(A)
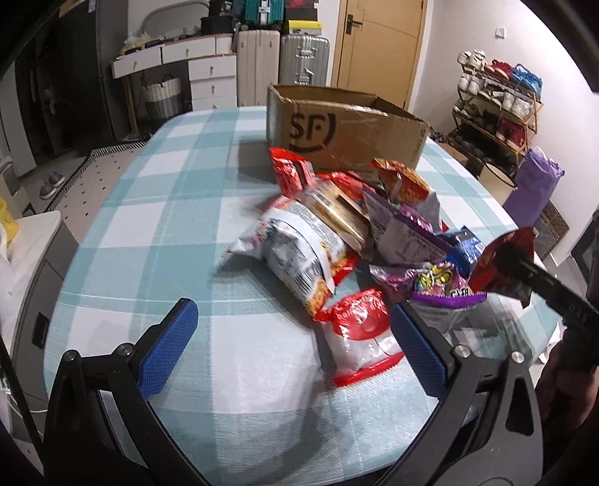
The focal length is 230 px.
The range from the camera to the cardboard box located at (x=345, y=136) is 0.278 m.
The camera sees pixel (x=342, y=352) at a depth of 0.147 m.
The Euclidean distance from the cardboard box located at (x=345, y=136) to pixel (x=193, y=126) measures 0.403 m.
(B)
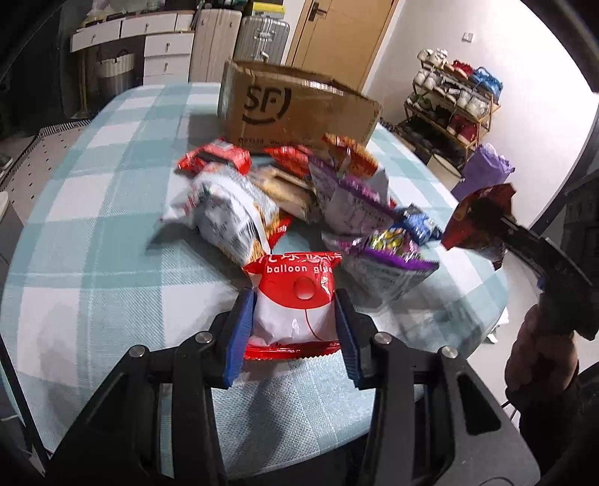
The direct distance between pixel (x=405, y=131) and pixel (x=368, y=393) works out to 2.100 m.
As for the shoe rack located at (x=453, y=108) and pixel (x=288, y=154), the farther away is the shoe rack located at (x=453, y=108).
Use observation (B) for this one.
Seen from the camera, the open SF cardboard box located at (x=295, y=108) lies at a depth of 0.268 m.
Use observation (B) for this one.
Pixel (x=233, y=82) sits 0.236 m from the camera.
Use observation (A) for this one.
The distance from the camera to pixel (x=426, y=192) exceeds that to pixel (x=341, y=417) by 0.092 m.
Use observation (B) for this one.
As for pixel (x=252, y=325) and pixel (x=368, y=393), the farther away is pixel (x=368, y=393).
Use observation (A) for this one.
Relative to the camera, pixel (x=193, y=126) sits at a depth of 0.486 m.
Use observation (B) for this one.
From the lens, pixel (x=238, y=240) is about 0.166 m away.
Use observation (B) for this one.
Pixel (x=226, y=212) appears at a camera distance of 0.168 m.
